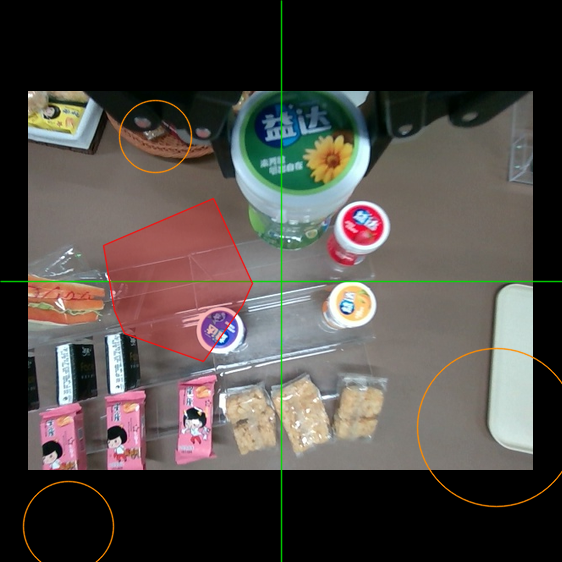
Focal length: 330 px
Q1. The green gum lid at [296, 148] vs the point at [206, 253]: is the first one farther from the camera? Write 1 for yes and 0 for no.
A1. 0

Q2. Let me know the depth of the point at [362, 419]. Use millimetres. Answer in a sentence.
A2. From the viewpoint of this photo, the point at [362, 419] is 498 mm away.

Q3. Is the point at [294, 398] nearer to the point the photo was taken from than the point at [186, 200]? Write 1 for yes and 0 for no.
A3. 1

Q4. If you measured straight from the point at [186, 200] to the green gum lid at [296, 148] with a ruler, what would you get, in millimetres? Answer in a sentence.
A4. The actual distance between the point at [186, 200] and the green gum lid at [296, 148] is close to 512 mm.

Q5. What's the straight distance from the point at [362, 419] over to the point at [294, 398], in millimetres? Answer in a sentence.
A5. The vector from the point at [362, 419] to the point at [294, 398] has a length of 109 mm.

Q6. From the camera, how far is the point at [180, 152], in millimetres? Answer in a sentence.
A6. The point at [180, 152] appears at a camera distance of 560 mm.

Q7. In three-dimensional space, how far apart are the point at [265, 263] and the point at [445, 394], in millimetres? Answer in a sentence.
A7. The straight-line distance between the point at [265, 263] and the point at [445, 394] is 370 mm.

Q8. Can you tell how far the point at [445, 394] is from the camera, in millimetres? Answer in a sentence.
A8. In camera coordinates, the point at [445, 394] has a depth of 542 mm.

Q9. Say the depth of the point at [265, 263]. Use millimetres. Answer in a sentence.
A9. Relative to the camera, the point at [265, 263] sits at a depth of 573 mm.

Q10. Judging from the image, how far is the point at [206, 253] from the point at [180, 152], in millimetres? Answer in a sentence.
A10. The actual distance between the point at [206, 253] and the point at [180, 152] is close to 181 mm.

